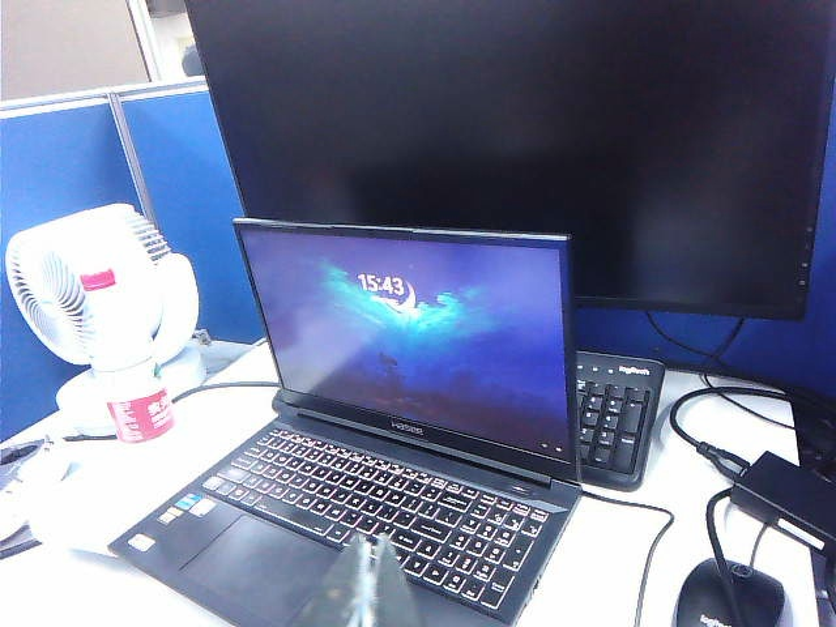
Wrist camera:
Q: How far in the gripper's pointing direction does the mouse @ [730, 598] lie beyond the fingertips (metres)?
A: 0.176 m
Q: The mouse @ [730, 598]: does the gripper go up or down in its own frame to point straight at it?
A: down
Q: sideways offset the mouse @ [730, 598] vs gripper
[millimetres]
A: 204 mm to the right
